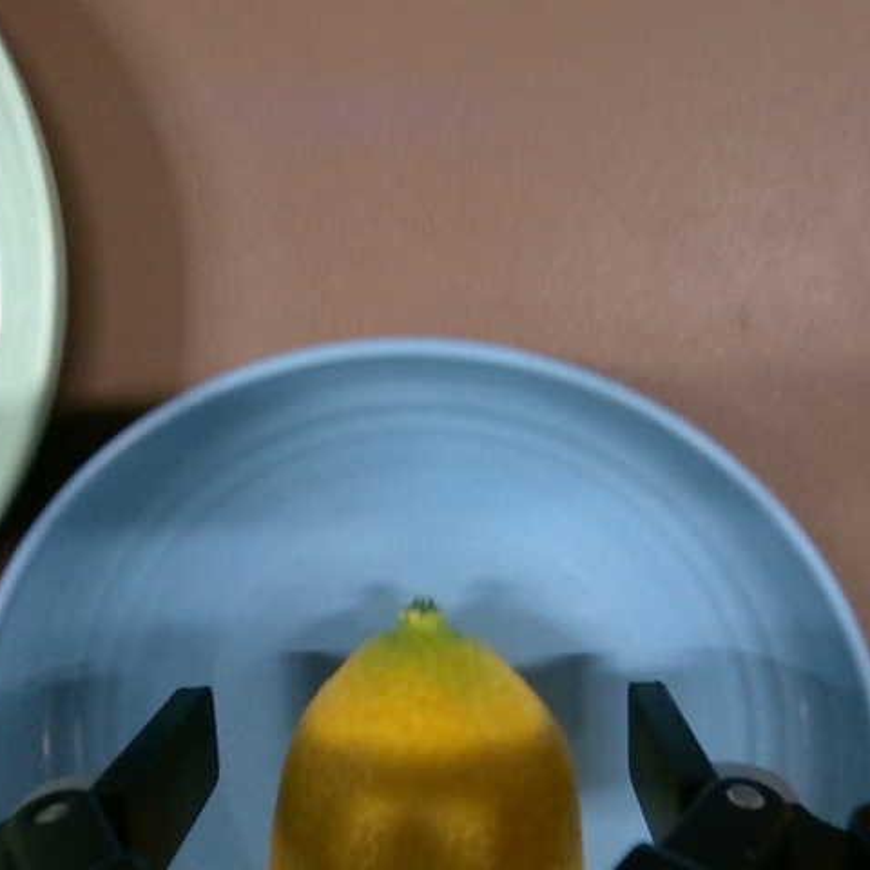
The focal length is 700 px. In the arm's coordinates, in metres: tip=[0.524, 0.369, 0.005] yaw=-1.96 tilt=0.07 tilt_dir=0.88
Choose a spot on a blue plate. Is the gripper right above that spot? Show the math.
Blue plate: at (430, 470)
Where the gripper would land: (423, 693)
Error right in the picture ≈ 0.003 m
Error up in the picture ≈ 0.053 m
Picture right, in the arm's axes = (cos(yaw), sin(yaw)) = (cos(-1.96), sin(-1.96)) = (-0.379, -0.925)
Picture up, in the arm's axes = (-sin(yaw), cos(yaw)) = (0.925, -0.379)
Move = error right * picture right + error up * picture up = 0.003 * (-0.379, -0.925) + 0.053 * (0.925, -0.379) = (0.048, -0.023) m
Target = tip + move = (0.524, 0.369) + (0.048, -0.023) = (0.572, 0.346) m
Distance to move = sqrt(0.048^2 + (-0.023)^2) = 0.053 m
Lined up (within 0.02 m)? 0.053 >= 0.02, so no
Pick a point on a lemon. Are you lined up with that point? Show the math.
Lemon: at (426, 744)
Where the gripper would land: (423, 693)
Error right in the picture ≈ 0.006 m
Error up in the picture ≈ 0.012 m, ignoring height (the point only appears below the landing spot because of the viewpoint)
Picture right, in the arm's axes = (cos(yaw), sin(yaw)) = (cos(-1.96), sin(-1.96)) = (-0.379, -0.925)
Picture up, in the arm's axes = (-sin(yaw), cos(yaw)) = (0.925, -0.379)
Move = error right * picture right + error up * picture up = 0.006 * (-0.379, -0.925) + 0.012 * (0.925, -0.379) = (0.009, -0.010) m
Target = tip + move = (0.524, 0.369) + (0.009, -0.010) = (0.533, 0.359) m
Distance to move = sqrt(0.009^2 + (-0.010)^2) = 0.013 m
Lined up (within 0.02 m)? 0.013 < 0.02, so yes
